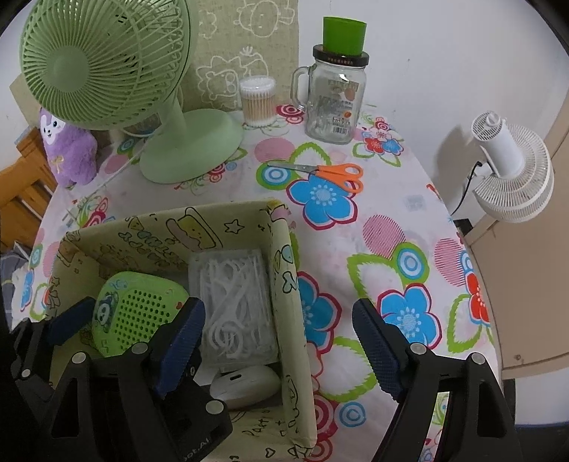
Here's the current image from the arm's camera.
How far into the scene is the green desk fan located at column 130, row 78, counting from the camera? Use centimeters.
12.9 centimeters

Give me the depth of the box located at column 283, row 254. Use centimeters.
12.8 centimeters

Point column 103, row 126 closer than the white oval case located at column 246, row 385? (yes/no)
no

